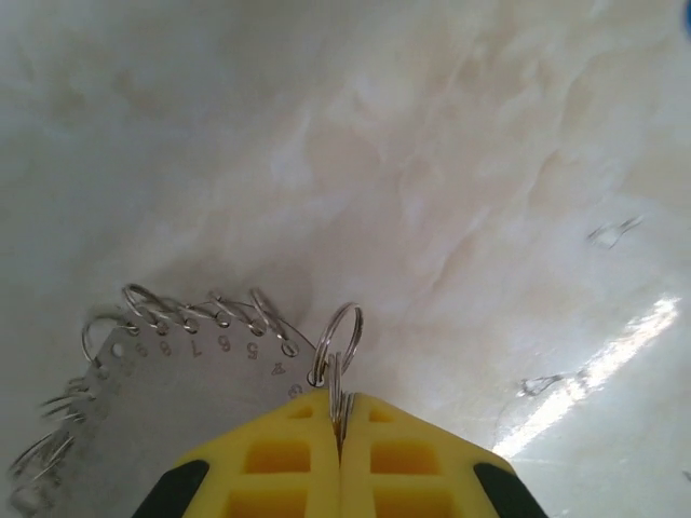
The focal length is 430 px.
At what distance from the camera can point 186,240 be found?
0.145 metres

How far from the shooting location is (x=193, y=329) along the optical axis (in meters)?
0.142

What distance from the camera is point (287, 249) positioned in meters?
0.142

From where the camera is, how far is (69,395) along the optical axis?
0.492 ft

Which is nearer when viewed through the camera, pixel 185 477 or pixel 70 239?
pixel 185 477

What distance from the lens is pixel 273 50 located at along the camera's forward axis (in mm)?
141

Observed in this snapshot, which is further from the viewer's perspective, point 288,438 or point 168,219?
point 168,219

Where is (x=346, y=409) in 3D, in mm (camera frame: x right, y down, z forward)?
(2, 29, 83)

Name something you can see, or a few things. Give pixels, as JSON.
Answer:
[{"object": "keyring", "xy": [162, 389]}]

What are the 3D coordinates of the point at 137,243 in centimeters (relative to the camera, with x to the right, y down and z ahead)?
(-7.0, -0.7, 14.7)

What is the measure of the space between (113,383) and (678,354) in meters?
0.184

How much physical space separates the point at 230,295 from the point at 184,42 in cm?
8.8

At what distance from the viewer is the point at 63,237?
0.491ft

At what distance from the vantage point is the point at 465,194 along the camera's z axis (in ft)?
0.445

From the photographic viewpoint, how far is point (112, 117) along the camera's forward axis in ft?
0.483

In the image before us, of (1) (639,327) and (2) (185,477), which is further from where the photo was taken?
(1) (639,327)

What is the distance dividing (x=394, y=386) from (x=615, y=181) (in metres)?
0.095

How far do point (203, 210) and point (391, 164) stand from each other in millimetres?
65
